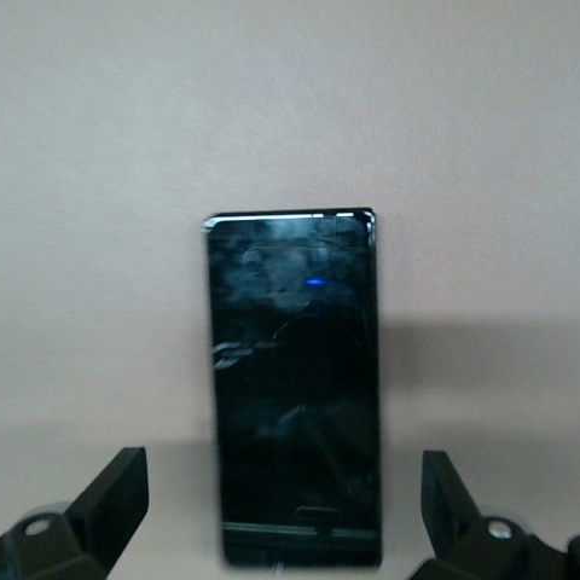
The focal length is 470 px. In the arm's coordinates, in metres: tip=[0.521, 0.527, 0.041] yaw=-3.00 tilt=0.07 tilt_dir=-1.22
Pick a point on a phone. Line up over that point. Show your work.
Phone: pixel (294, 301)
Going straight down, the gripper lands at: (294, 428)
Gap right in the image ≈ 0.001 m
Gap up in the image ≈ 0.054 m
Image right, in the arm's axes = (cos(yaw), sin(yaw)) = (cos(-3.00), sin(-3.00)) = (-0.990, -0.141)
Image up, in the arm's axes = (-sin(yaw), cos(yaw)) = (0.141, -0.990)
Move = gap right × image right + gap up × image up = 0.001 × (-0.990, -0.141) + 0.054 × (0.141, -0.990) = (0.007, -0.054) m
Target = tip + move = (0.521, 0.527) + (0.007, -0.054) = (0.528, 0.473) m
Distance to move = √(0.007² + (-0.054)²) = 0.054 m
Lined up before the move (within 0.02 m)? 0.054 ≥ 0.02, so no
